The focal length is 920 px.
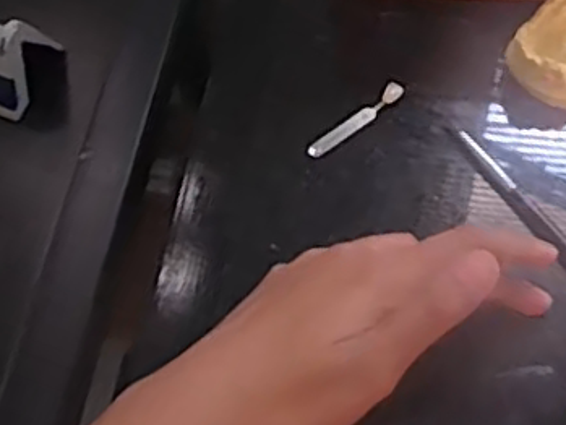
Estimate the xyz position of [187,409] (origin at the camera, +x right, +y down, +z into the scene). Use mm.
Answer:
(-33, 68, 338)

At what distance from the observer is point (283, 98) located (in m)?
0.468

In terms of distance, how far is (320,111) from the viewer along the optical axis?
45.9 centimetres

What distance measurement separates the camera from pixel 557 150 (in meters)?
0.441

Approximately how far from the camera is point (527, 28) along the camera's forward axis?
17.30 inches

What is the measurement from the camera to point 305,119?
0.457 meters

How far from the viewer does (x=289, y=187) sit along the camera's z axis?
441 mm

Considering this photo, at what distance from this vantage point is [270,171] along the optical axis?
1.468 feet

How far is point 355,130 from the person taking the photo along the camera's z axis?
0.452 m

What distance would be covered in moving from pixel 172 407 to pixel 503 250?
5.49 inches

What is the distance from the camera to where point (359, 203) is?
0.432 meters

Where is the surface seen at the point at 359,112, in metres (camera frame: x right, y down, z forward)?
(0.039, -0.051, 0.456)

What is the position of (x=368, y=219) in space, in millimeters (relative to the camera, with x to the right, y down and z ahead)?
(41, 3, 428)
